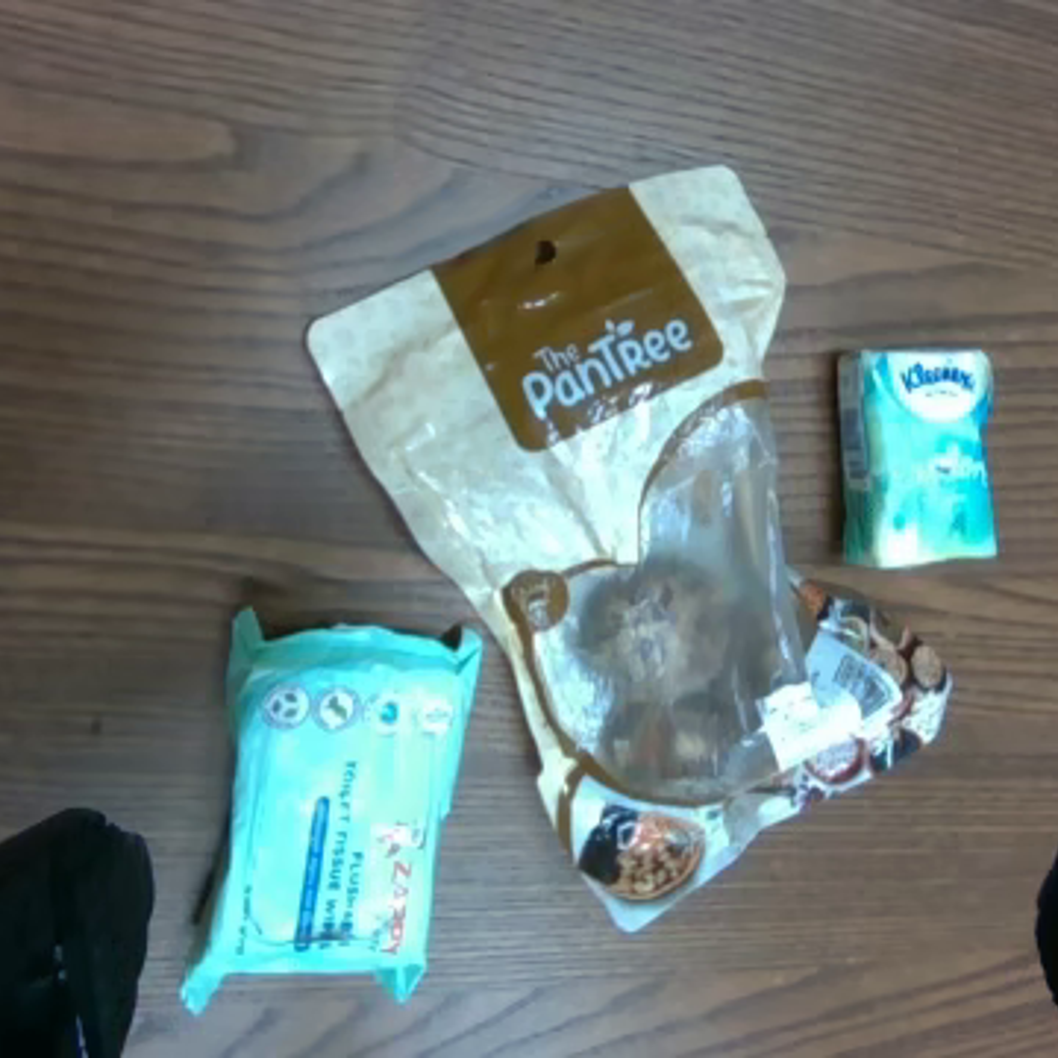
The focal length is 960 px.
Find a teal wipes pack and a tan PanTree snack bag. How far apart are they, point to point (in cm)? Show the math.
Teal wipes pack: pixel (351, 695), depth: about 29.3 cm
Tan PanTree snack bag: pixel (545, 377), depth: about 28.5 cm
Gap across the image: about 11.3 cm
Depth gap = 29.3 - 28.5 = 0.8 cm
Total distance = sqrt(gap across the image^2 + depth gap^2) = sqrt(11.3^2 + 0.8^2) = 11.3 cm
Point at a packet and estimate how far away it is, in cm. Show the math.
Position in the image: (912, 392)
Edge pixels: (914, 350), (918, 561)
Apparent size = sqrt((918 - 914)^2 + (561 - 350)^2) = 211 px
Physical size: about 7.2 cm
Depth = focal length * physical size / apparent size = 960 * 7.2 / 211 = 32.8 cm
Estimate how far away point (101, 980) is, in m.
0.093
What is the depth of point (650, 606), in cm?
31.2
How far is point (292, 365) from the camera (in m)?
0.294
